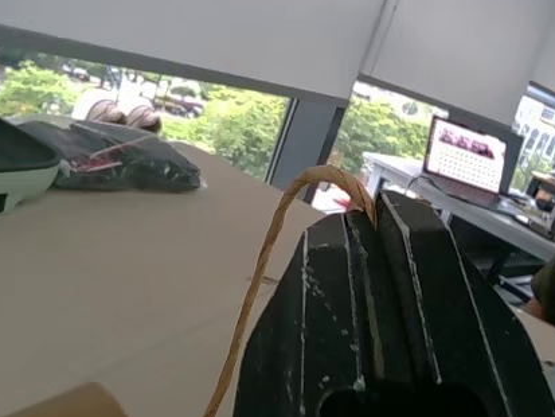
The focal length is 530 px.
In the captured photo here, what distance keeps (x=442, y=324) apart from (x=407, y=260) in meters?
0.010

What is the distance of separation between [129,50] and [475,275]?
38.92 inches

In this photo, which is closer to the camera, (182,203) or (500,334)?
(500,334)

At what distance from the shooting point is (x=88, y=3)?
0.862 m

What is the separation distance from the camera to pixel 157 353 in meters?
0.369

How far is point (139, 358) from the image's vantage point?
0.358 meters

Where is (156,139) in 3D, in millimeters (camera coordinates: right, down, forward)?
(-157, -91, 706)

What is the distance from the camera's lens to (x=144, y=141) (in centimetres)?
67.7

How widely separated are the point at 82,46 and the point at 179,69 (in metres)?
0.215

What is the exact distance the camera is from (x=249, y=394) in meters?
0.063

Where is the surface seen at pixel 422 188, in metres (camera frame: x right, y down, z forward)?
(0.464, -0.063, 1.674)

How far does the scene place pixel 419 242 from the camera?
0.232 feet

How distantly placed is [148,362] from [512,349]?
327 mm

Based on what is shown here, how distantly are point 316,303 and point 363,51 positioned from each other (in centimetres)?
154.7

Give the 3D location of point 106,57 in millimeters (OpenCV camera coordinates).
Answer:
(-294, -263, 933)

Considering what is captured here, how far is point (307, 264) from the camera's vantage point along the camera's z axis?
71 mm

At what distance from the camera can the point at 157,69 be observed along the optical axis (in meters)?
1.029

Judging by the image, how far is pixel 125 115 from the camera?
1161 millimetres

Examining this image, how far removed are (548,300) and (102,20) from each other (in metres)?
0.931

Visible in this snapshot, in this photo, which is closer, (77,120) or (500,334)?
(500,334)
